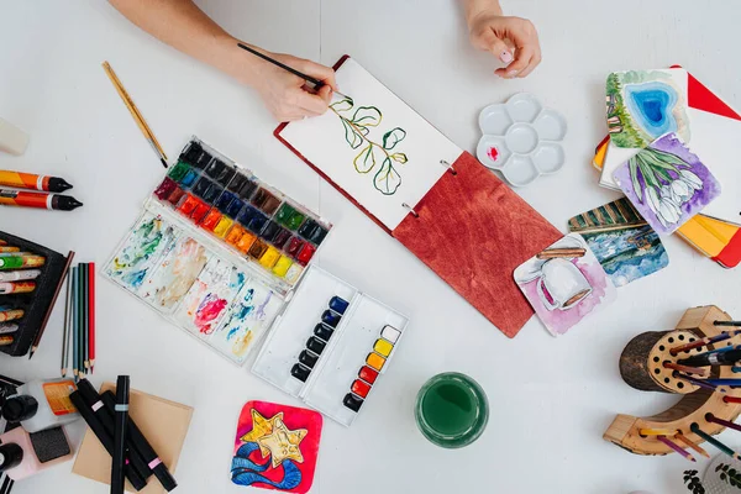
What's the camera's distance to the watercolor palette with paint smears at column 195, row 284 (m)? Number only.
1.039
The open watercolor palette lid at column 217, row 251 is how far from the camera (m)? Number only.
1.040
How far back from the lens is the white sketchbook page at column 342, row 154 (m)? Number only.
1.052
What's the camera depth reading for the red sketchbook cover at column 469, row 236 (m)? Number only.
1.037
